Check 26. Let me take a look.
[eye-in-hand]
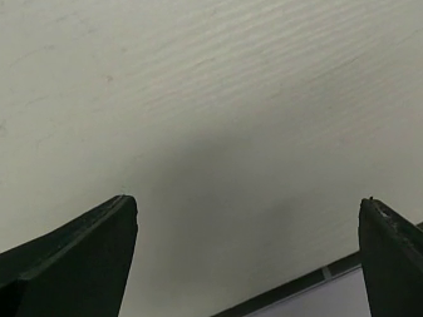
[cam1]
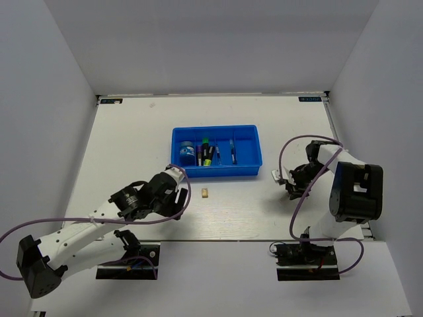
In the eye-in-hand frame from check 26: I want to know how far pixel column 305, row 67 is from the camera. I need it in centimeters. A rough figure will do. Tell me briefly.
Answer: Depth: 22cm.
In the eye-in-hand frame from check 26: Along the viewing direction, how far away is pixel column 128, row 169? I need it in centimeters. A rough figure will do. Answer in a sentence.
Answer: The depth is 24cm.
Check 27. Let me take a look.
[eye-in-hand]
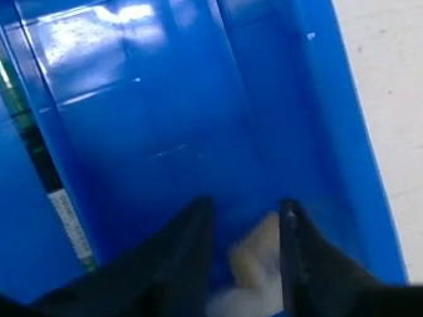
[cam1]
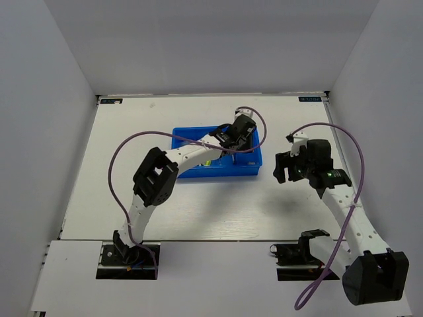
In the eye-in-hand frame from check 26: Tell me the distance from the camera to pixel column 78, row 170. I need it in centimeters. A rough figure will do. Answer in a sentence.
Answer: That's 24cm.
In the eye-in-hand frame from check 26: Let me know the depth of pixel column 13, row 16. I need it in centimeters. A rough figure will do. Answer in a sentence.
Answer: Its depth is about 22cm.
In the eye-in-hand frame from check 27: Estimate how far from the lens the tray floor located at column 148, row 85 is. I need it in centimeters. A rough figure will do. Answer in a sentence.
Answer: It's about 21cm away.
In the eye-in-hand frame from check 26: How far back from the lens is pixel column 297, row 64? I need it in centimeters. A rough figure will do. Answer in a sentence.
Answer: It's about 22cm away.
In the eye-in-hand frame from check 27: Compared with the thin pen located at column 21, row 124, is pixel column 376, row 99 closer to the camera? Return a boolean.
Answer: false
